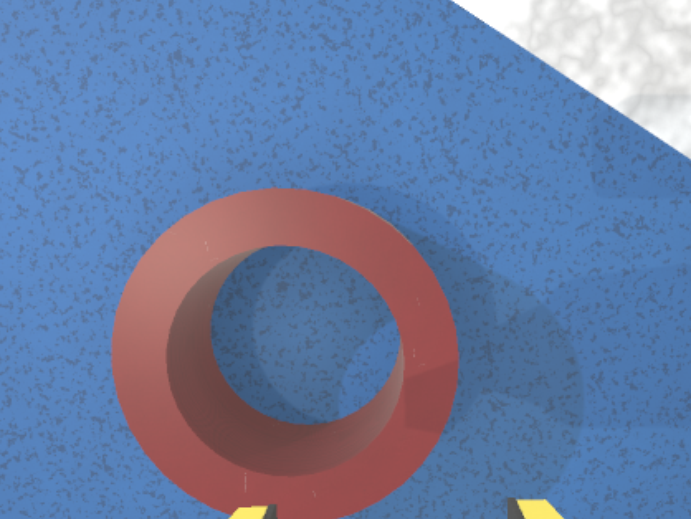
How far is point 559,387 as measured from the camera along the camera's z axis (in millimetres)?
229

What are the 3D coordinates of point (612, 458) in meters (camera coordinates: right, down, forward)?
(0.111, 0.082, 0.230)

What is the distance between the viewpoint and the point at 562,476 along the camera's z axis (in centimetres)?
23.2

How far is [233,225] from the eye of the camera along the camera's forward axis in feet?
0.606

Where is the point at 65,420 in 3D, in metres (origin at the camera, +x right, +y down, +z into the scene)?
(-0.114, 0.066, 0.245)

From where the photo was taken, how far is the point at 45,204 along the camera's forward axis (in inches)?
9.36

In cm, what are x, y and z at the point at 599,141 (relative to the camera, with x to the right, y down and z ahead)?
(9.7, -4.5, 22.1)

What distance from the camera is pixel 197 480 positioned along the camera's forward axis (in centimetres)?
19.2

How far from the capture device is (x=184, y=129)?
232 millimetres

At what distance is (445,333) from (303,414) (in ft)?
0.274

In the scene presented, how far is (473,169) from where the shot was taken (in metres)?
0.225

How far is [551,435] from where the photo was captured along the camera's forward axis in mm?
231

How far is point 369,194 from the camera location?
229 millimetres
